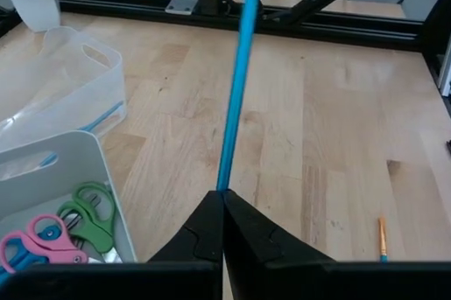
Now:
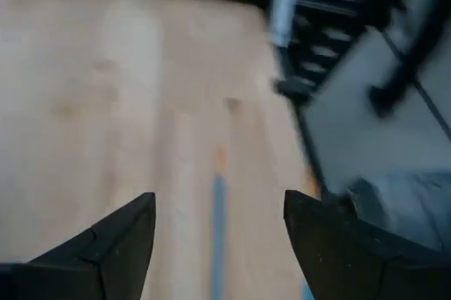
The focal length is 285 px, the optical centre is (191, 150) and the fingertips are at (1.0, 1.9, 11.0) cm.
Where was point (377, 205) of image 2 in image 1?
out of view
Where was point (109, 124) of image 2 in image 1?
[252, 179]
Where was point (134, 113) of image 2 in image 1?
[278, 170]
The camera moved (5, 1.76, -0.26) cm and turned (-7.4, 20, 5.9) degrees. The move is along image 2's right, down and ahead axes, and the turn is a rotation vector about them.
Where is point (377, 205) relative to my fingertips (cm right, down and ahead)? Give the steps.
Match in image 1: out of view, so can't triangulate
Depth: about 26.4 cm
Right of the camera: about 17.4 cm
Down from the camera: about 5.2 cm
From the fingertips = (right, down, depth) - fingertips = (17.4, 5.2, 26.4) - (1.0, 1.9, 11.0) = (16.4, 3.3, 15.4) cm
Between the fingers? no
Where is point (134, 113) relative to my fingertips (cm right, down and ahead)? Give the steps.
Match in image 1: (278, 170)
Lens distortion: small
Corrected for the turn = (278, 170) rotated by (7.4, -20, -5.9) degrees = (176, 129)
Disparity in x = 176 - 134 = 42 px
Pixels from centre = 176 - 191 = -15 px
Depth = (focal length * move right - pixels from centre * move ahead) / disparity = (285 * 5 - (-15) * (-0.26)) / 42 = (1425 - 3.9) / 42 = 1421.1 / 42 = 33.8 cm
Right of the camera = (x - centre x) * depth / focal length = (134 - 191) * 33.8 / 285 = -6.8 cm
Down from the camera = (y - centre y) * depth / focal length = (113 - 150) * 33.8 / 285 = -4.4 cm
From the fingertips = (right, down, depth) - fingertips = (-6.8, -4.4, 33.8) - (1.0, 1.9, 11.0) = (-7.8, -6.3, 22.8) cm
Between the fingers? no
